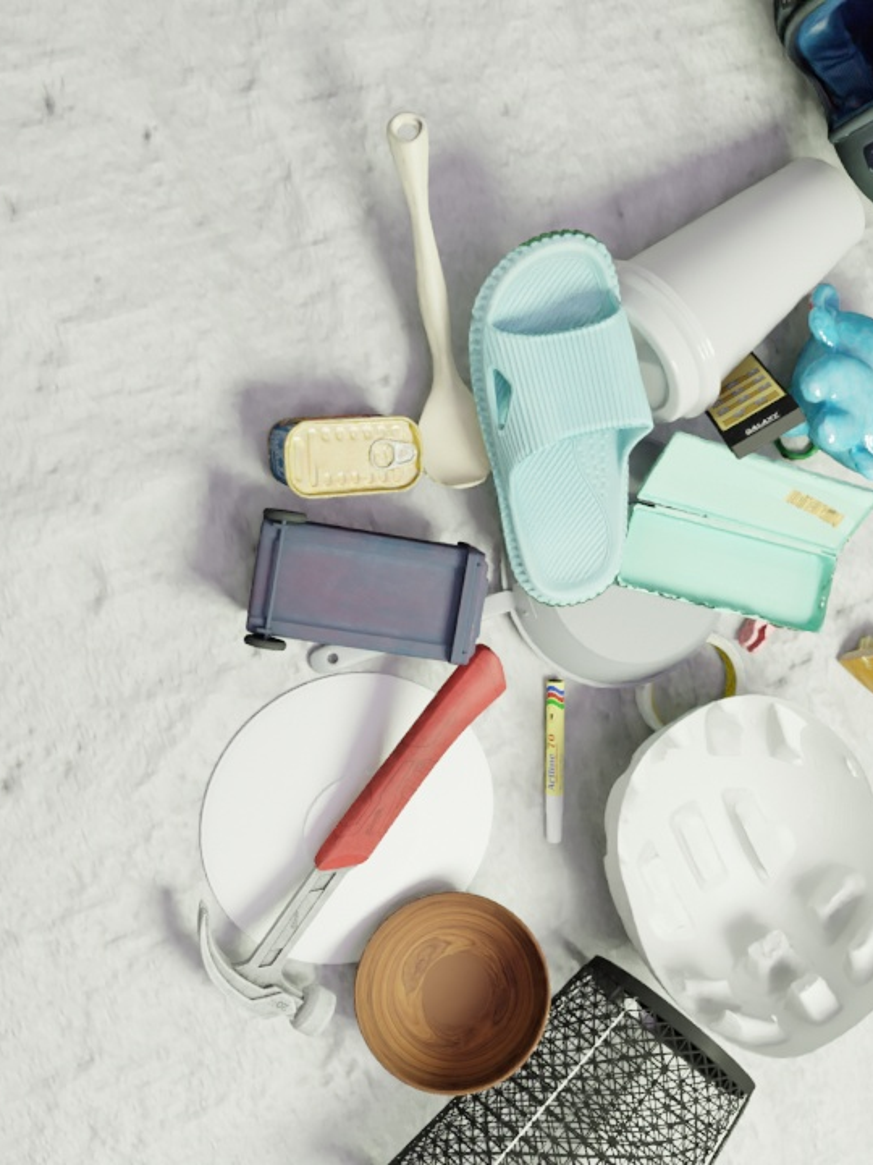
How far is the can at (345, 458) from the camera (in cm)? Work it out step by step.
Edge pixels: (268, 460), (421, 453)
True size across the line of sight ≈ 10.8 cm
Size in pixels = √((421 - 268)² + (460 - 453)²) = 153 px
Focal length ≈ 1480 px
Distance = focal length · true size / size in pixels = 1480 · 10.8 / 153 = 104.5 cm
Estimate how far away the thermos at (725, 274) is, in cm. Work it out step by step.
Edge pixels: (635, 346), (865, 212)
True size across the line of sight ≈ 20.0 cm
Size in pixels = √((865 - 635)² + (346 - 212)²) = 266 px
Distance = focal length · true size / size in pixels = 1480 · 20.0 / 266 = 111.3 cm
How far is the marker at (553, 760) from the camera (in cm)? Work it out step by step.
Edge pixels: (554, 678), (554, 844)
True size across the line of sight ≈ 13.2 cm
Size in pixels = 844 - 678 = 166 px
Distance = focal length · true size / size in pixels = 1480 · 13.2 / 166 = 117.7 cm
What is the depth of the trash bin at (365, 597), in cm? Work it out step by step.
Edge pixels: (253, 574), (481, 617)
True size across the line of sight ≈ 16.4 cm
Size in pixels = √((481 - 253)² + (617 - 574)²) = 232 px
Distance = focal length · true size / size in pixels = 1480 · 16.4 / 232 = 104.6 cm
